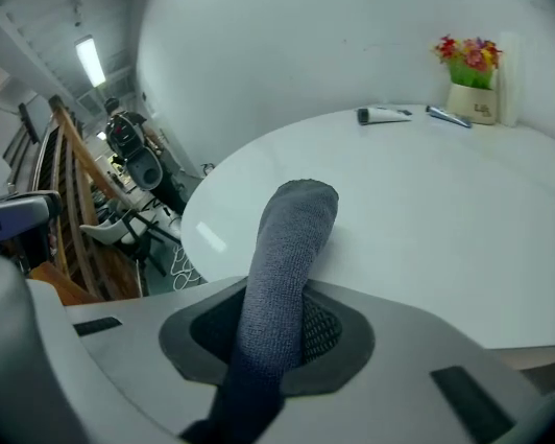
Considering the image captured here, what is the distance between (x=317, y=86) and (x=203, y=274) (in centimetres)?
66.3

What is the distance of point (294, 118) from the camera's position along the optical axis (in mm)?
619

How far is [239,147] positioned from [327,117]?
0.83 m

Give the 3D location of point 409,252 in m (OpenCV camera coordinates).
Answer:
(0.109, 0.028, 0.112)

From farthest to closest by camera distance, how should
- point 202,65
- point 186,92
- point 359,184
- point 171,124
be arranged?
point 171,124 > point 186,92 > point 202,65 > point 359,184

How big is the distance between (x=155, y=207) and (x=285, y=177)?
10.886 ft

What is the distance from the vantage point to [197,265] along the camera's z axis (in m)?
0.18

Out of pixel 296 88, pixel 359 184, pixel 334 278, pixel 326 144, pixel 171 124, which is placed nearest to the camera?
pixel 334 278

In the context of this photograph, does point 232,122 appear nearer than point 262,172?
No

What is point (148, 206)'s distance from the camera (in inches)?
103.66

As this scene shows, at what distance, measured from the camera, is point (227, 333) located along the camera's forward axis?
7.8 cm

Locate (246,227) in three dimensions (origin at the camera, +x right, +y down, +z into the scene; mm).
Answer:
(-39, 7, 200)

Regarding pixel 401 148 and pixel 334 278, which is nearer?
pixel 334 278

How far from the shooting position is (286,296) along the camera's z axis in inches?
3.12

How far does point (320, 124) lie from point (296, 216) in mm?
409

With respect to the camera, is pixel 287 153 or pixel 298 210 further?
pixel 287 153

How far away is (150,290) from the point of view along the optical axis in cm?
121.8

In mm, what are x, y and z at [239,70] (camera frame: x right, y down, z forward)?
(-186, -757, 572)

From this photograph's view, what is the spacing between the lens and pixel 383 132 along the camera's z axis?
25.5 cm

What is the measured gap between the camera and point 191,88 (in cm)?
90.1

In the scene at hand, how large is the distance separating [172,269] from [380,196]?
1.70 metres

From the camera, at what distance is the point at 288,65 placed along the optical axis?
439mm

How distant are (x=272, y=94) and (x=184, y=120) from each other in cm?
138.8
